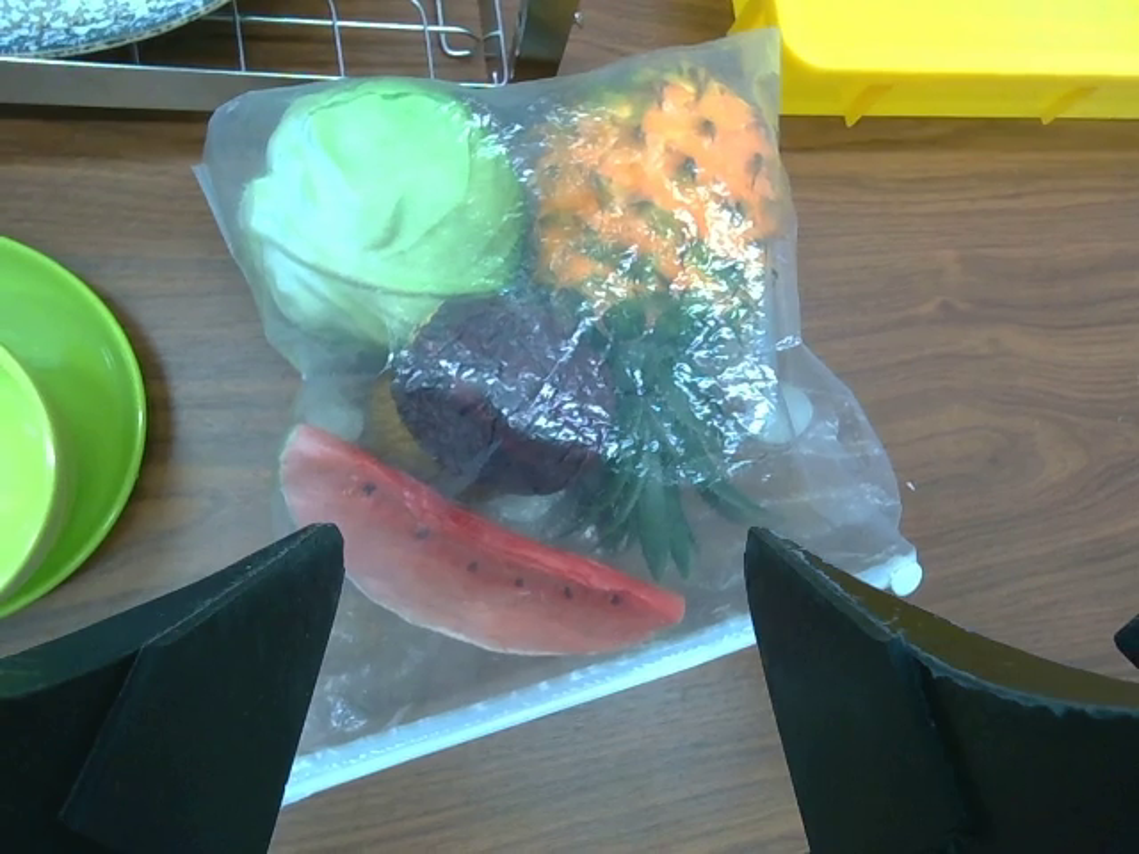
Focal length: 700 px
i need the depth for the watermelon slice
about 24.7 centimeters
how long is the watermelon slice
about 13.5 centimeters
